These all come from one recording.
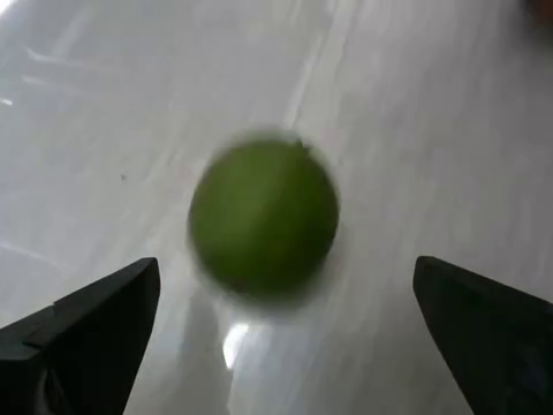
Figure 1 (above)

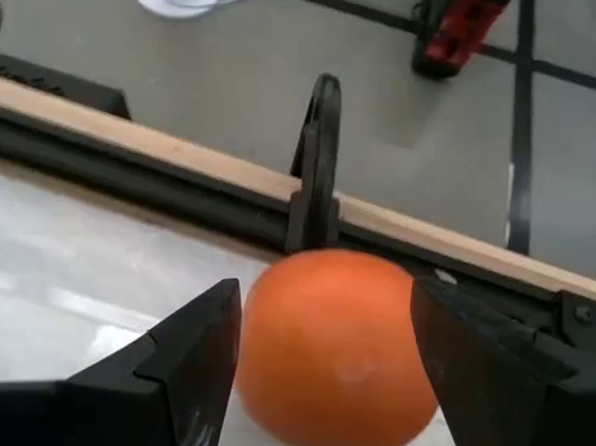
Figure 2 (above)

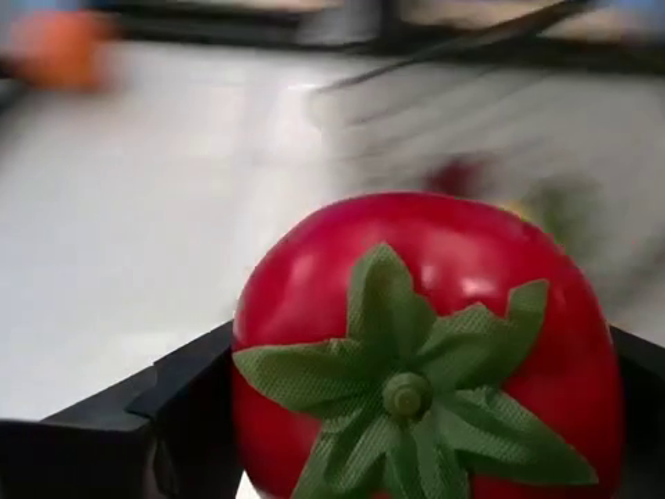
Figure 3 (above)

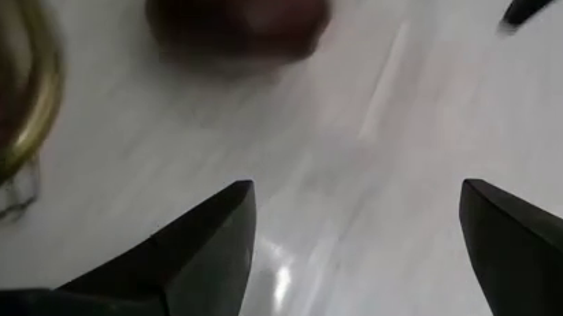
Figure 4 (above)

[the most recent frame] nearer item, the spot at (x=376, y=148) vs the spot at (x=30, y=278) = the spot at (x=30, y=278)
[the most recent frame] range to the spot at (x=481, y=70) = 25.8 cm
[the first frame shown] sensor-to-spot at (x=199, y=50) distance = 18.7 cm
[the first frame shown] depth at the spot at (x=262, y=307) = 13.5 cm
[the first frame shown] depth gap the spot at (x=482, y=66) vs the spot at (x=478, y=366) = 8.8 cm
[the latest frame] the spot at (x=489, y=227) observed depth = 8.8 cm
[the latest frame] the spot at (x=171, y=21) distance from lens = 17.2 cm
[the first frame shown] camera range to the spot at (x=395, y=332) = 12.9 cm
